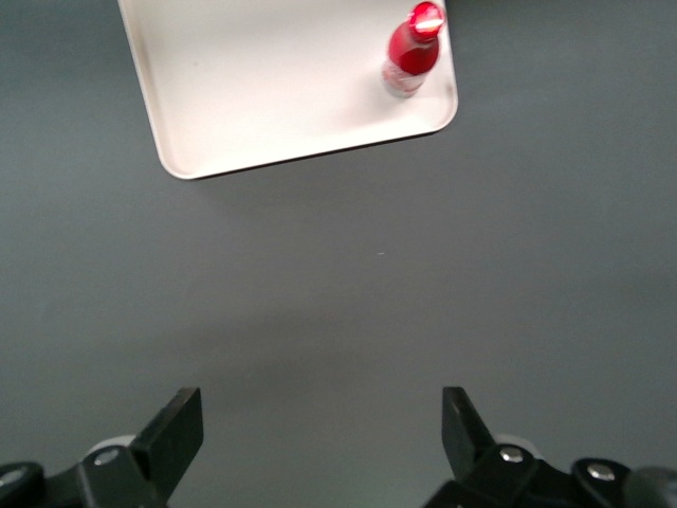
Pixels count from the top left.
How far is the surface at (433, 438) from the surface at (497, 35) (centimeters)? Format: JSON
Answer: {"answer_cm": 55.4}
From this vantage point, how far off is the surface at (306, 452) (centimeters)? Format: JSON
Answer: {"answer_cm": 60.4}
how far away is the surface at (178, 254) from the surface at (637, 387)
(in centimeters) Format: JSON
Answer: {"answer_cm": 67.6}
